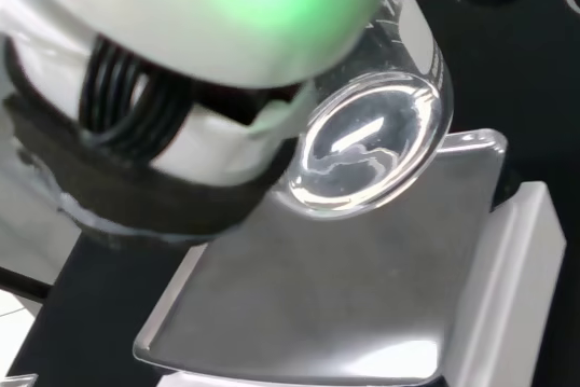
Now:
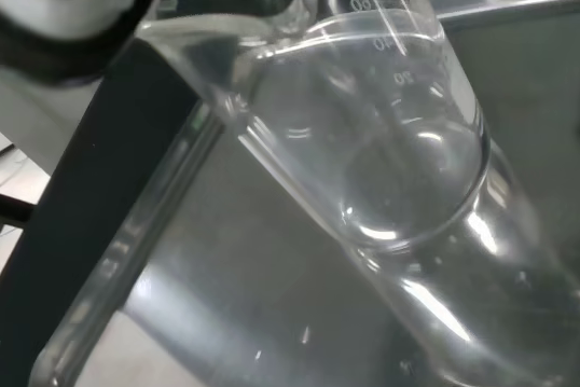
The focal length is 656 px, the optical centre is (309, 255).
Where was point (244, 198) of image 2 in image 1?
[252, 249]
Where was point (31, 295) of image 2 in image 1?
[61, 343]
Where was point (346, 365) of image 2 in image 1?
[317, 315]
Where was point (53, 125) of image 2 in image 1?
[8, 235]
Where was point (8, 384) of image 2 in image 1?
out of view
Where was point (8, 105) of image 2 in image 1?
out of view
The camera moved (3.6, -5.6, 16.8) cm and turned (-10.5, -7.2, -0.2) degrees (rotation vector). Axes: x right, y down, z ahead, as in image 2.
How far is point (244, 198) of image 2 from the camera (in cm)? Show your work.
Same point in image 1: (252, 249)
Lens distortion: small
With the camera's turn undone = (252, 249) rotated by (10.5, 7.2, 0.2) degrees = (335, 127)
Shift in x = 335 - 244 = 91 px
Pixels from centre = 335 - 309 = 26 px
Depth = (focal length * move right - pixels from centre * move ahead) / shift = (656 * 3.6 - 26 * 16.8) / 91 = (2361.6 - 436.8) / 91 = 1924.8 / 91 = 21.2 cm
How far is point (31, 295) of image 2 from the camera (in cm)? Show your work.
Same point in image 1: (61, 343)
Lens distortion: small
With the camera's turn undone = (61, 343) rotated by (10.5, 7.2, 0.2) degrees = (153, 220)
Shift in x = 153 - 31 = 122 px
Pixels from centre = 153 - 309 = -156 px
Depth = (focal length * move right - pixels from centre * move ahead) / shift = (656 * 3.6 - (-156) * 16.8) / 122 = (2361.6 - (-2620.8)) / 122 = 4982.4 / 122 = 40.8 cm
